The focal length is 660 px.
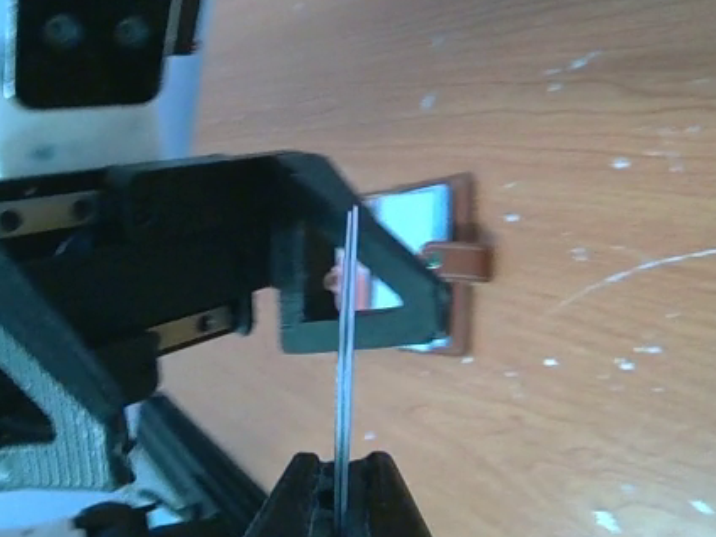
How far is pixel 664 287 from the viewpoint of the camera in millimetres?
287

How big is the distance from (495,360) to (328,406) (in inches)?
6.70

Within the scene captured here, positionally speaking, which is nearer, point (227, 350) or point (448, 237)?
point (448, 237)

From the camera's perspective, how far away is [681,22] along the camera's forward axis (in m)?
0.287

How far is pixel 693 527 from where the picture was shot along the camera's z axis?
0.271 m

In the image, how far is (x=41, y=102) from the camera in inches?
6.41

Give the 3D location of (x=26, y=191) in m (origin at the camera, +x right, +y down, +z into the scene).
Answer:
(-0.088, -0.020, 0.171)

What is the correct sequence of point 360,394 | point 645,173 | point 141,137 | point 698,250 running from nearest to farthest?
1. point 141,137
2. point 698,250
3. point 645,173
4. point 360,394

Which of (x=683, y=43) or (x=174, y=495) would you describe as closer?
(x=683, y=43)

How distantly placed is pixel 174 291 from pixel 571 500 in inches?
8.69

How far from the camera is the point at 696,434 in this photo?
0.272m

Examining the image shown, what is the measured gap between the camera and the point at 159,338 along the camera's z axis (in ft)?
0.666

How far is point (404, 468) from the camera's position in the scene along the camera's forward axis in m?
0.418

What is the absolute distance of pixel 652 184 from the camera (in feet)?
0.965

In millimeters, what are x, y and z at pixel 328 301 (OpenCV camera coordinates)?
(-10, 10, 211)

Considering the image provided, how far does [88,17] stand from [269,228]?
0.084 m

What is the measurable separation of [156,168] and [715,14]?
239mm

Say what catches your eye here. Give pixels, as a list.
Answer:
- card holder [431,264]
